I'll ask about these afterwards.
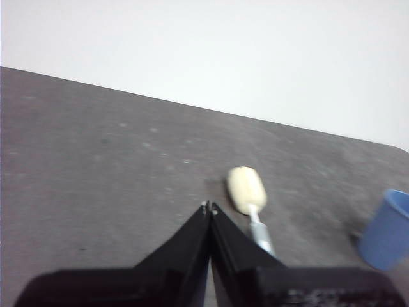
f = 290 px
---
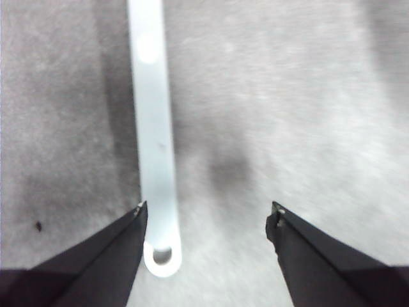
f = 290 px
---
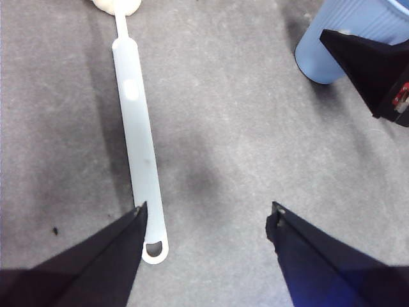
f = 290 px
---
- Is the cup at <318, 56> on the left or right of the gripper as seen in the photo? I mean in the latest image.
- Right
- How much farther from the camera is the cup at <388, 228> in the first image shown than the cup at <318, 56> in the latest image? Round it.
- 14 centimetres
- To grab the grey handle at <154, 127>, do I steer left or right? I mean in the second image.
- Left
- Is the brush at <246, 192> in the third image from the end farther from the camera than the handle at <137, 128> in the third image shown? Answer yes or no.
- Yes
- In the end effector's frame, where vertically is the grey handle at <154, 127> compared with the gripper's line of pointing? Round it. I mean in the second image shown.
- Up by 3 centimetres
